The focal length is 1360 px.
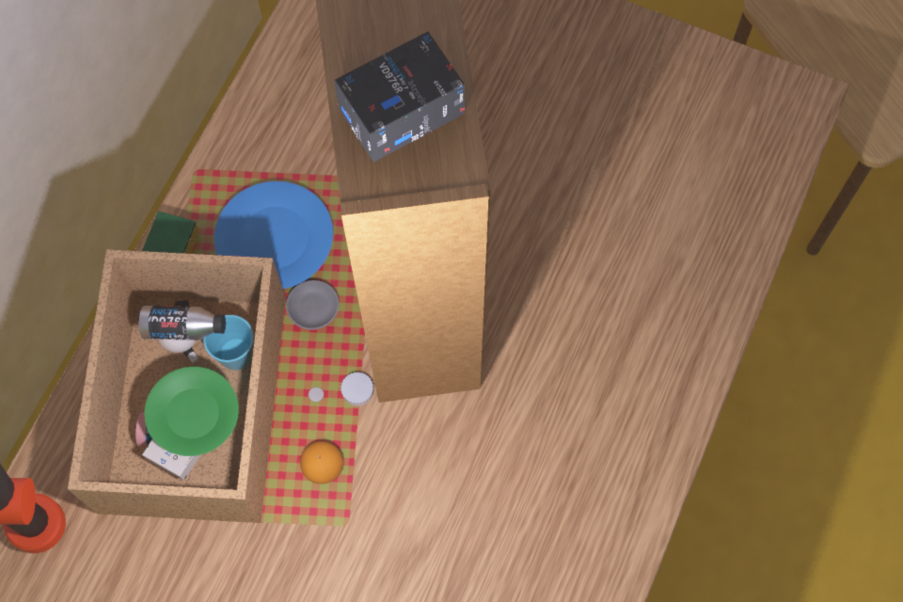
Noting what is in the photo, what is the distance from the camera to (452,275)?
1728 mm

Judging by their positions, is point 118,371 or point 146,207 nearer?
point 118,371

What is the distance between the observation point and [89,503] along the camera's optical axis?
2.064 metres

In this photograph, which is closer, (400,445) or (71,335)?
(400,445)

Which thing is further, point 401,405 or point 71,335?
point 71,335

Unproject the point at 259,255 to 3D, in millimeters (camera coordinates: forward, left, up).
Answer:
(2287, 324, 77)

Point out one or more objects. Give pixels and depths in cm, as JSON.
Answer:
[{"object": "bottle", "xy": [179, 323], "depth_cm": 210.9}, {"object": "plate", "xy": [191, 411], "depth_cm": 209.6}]

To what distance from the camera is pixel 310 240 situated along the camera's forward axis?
229.4cm

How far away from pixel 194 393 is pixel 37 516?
0.295 meters

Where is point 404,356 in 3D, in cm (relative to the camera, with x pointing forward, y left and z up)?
(199.8, 6.9, -8.1)

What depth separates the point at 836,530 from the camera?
8.947ft

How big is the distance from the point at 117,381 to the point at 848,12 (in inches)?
60.74

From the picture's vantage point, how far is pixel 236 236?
229.7 cm

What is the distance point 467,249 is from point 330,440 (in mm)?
629

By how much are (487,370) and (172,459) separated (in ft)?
1.713

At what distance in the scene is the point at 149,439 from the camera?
6.984 ft

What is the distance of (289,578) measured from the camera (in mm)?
2098

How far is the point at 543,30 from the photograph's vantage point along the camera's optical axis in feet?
8.022
